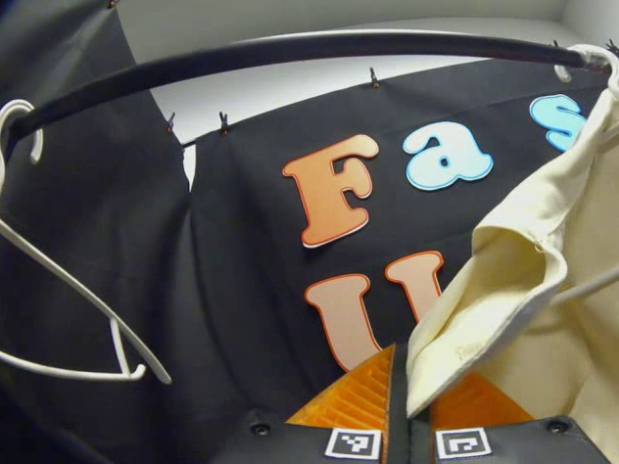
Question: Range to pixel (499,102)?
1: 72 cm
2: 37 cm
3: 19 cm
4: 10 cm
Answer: 1

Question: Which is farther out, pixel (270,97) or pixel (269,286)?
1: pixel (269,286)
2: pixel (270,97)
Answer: 2

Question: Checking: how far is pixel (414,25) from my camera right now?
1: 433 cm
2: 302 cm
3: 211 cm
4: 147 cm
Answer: 4

